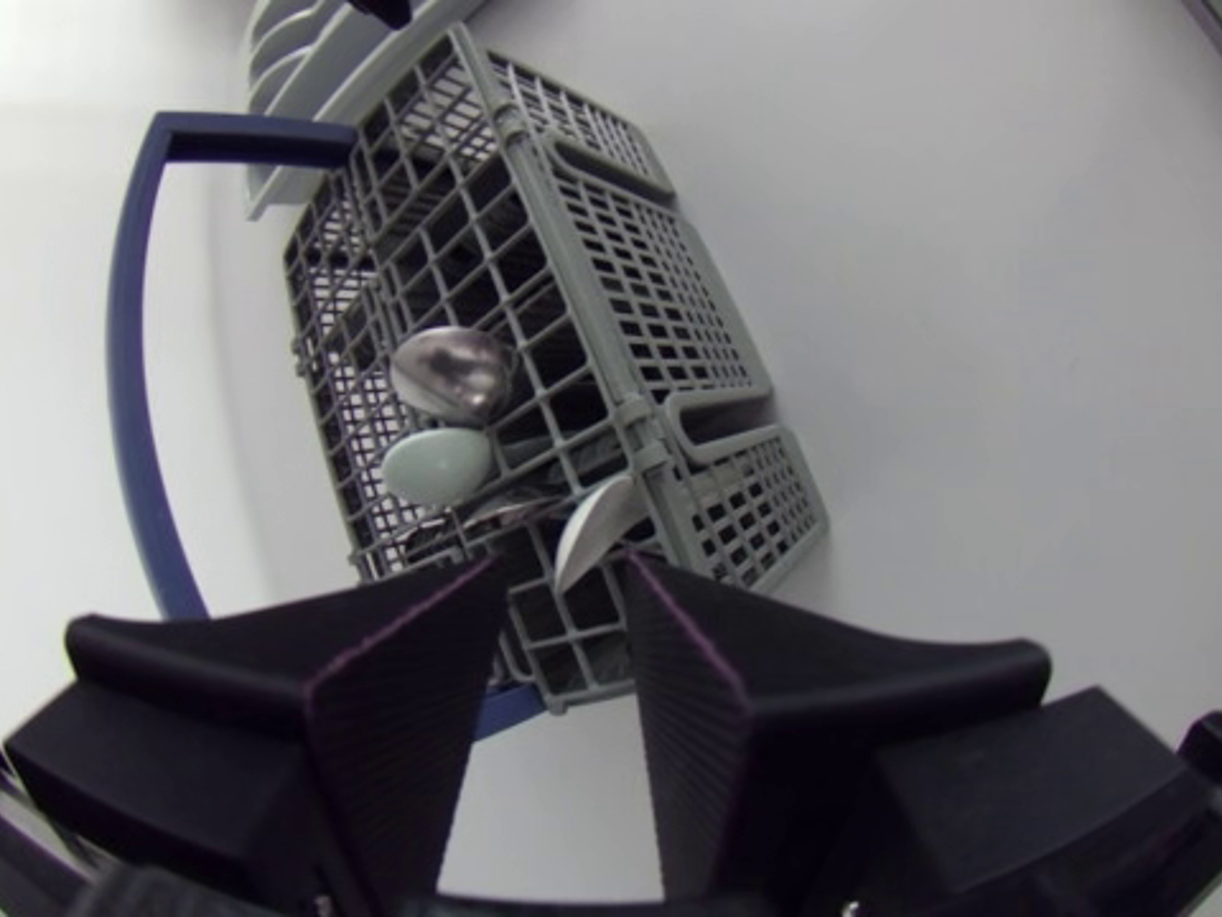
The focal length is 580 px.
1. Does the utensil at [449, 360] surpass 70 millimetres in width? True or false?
False
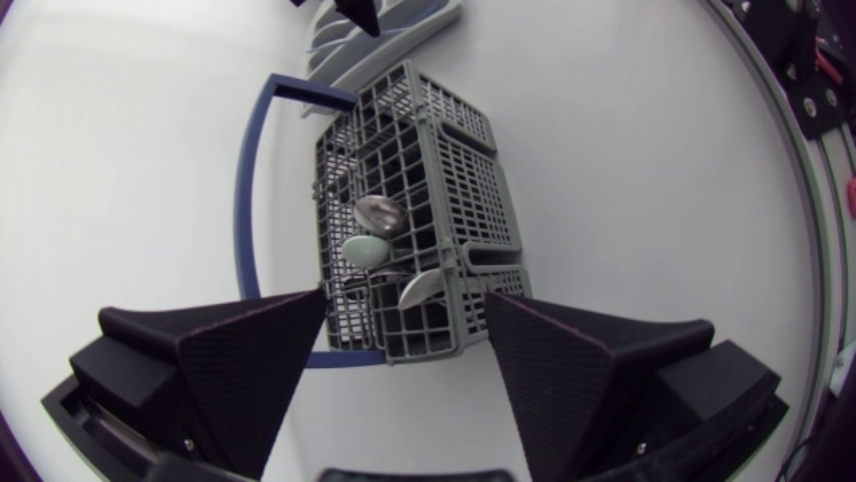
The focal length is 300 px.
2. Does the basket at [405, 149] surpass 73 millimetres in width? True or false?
True
